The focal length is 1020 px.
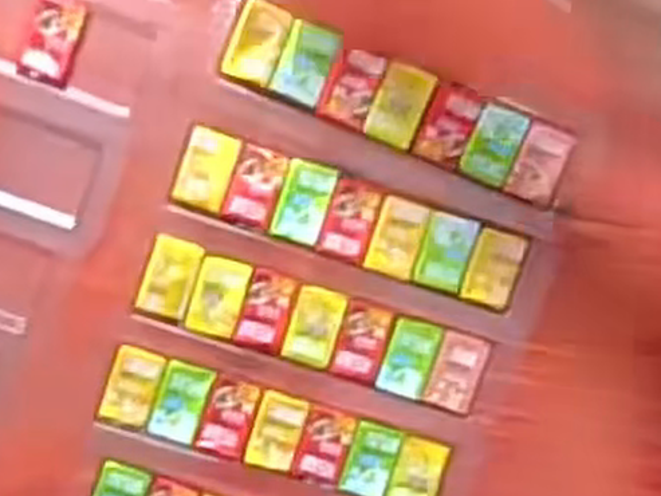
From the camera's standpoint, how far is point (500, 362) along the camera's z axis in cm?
35.0

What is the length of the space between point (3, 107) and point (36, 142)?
0.01m

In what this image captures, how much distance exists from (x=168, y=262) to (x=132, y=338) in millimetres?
28

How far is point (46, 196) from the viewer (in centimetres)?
32.8

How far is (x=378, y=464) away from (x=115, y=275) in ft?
0.36

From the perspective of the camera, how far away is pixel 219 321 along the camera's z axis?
33.7cm

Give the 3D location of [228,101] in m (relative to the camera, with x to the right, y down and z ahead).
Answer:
(-0.033, -0.047, 0.332)

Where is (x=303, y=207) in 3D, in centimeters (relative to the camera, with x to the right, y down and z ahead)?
(-0.9, -1.3, 33.8)

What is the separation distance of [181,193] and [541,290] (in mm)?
125

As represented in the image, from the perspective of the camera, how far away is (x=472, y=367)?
0.35m

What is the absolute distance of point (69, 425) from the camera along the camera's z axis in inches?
13.16

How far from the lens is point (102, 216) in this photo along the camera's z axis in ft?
1.09

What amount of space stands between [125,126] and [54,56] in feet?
0.10

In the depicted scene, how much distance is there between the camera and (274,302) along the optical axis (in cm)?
34.0

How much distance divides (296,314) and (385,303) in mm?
30

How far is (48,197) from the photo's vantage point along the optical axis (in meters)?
0.33

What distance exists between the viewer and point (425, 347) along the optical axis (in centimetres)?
34.6

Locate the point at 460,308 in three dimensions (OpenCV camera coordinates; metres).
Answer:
(0.044, 0.021, 0.348)
